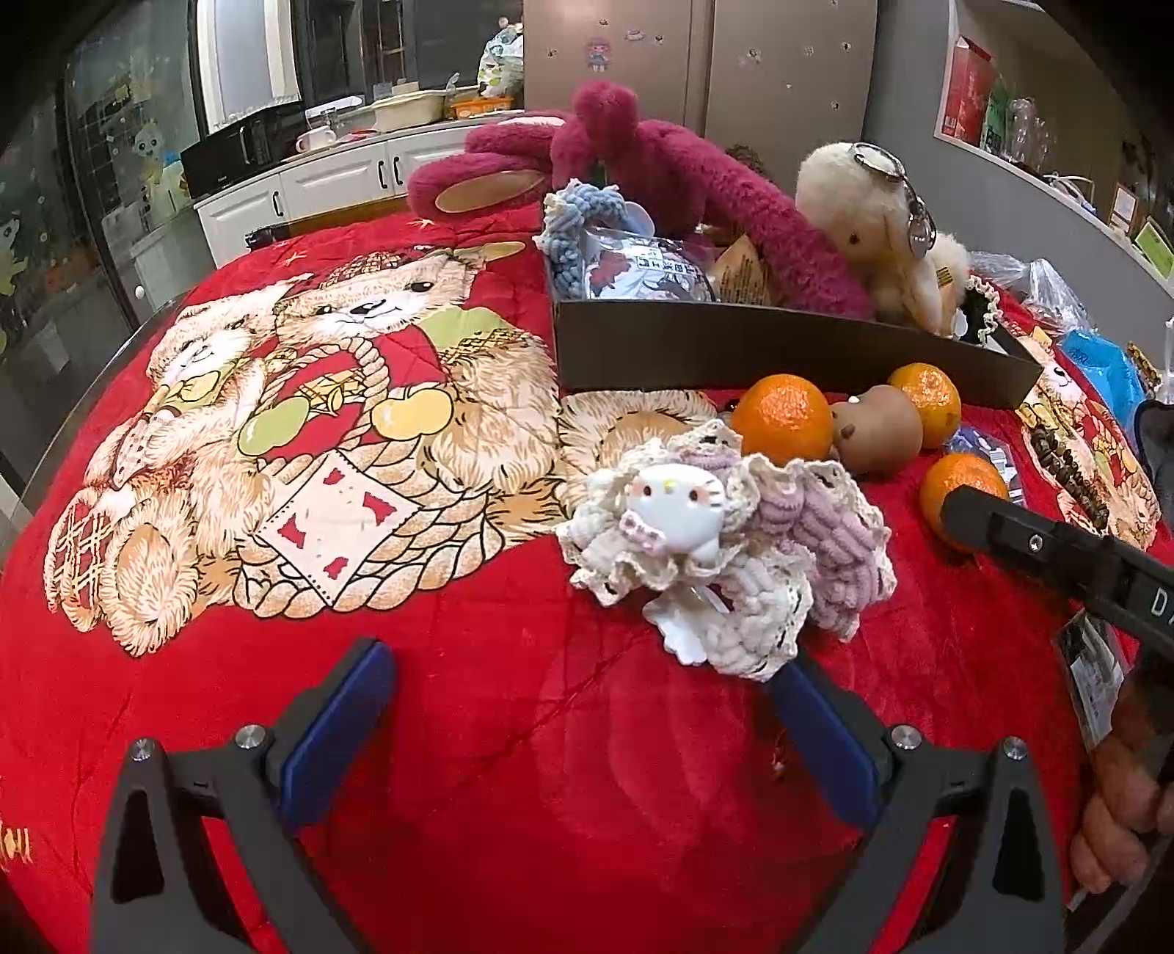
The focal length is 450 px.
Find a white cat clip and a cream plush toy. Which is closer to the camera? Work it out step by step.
White cat clip: pixel (674, 514), depth: about 8.9 cm
Cream plush toy: pixel (853, 190), depth: about 11.8 cm
Comparison: 8.9 < 11.8
Closer to the camera: white cat clip
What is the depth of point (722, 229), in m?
0.188
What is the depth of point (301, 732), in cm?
6.6
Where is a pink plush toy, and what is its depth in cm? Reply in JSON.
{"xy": [662, 166], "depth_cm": 16.8}
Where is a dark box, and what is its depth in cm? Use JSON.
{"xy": [609, 343], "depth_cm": 15.6}
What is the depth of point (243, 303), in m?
0.242
